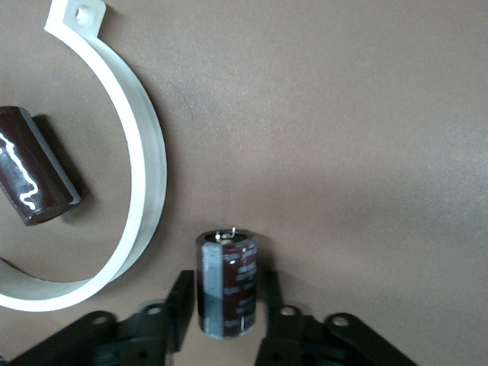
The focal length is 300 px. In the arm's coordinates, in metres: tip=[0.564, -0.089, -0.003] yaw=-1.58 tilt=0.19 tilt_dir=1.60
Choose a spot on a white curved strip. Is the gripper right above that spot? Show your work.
White curved strip: at (73, 19)
Where the gripper would land: (227, 297)
Offset right in the picture ≈ -0.068 m
Offset up in the picture ≈ 0.146 m
Picture right, in the arm's axes = (cos(yaw), sin(yaw)) = (cos(-1.58), sin(-1.58)) = (-0.009, -1.000)
Picture up, in the arm's axes = (-sin(yaw), cos(yaw)) = (1.000, -0.009)
Move = offset right × picture right + offset up × picture up = -0.068 × (-0.009, -1.000) + 0.146 × (1.000, -0.009) = (0.147, 0.067) m
New position = tip + move = (0.564, -0.089) + (0.147, 0.067) = (0.711, -0.022) m
Distance to move = √(0.147² + 0.067²) = 0.162 m
Lined up (within 0.02 m)? 0.162 ≥ 0.02, so no
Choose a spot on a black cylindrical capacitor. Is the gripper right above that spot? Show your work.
Black cylindrical capacitor: at (36, 184)
Where the gripper would land: (227, 297)
Offset right in the picture ≈ -0.098 m
Offset up in the picture ≈ 0.065 m
Picture right, in the arm's axes = (cos(yaw), sin(yaw)) = (cos(-1.58), sin(-1.58)) = (-0.009, -1.000)
Picture up, in the arm's axes = (-sin(yaw), cos(yaw)) = (1.000, -0.009)
Move = offset right × picture right + offset up × picture up = -0.098 × (-0.009, -1.000) + 0.065 × (1.000, -0.009) = (0.066, 0.097) m
New position = tip + move = (0.564, -0.089) + (0.066, 0.097) = (0.630, 0.008) m
Distance to move = √(0.066² + 0.097²) = 0.117 m
Lined up (within 0.02 m)? 0.117 ≥ 0.02, so no
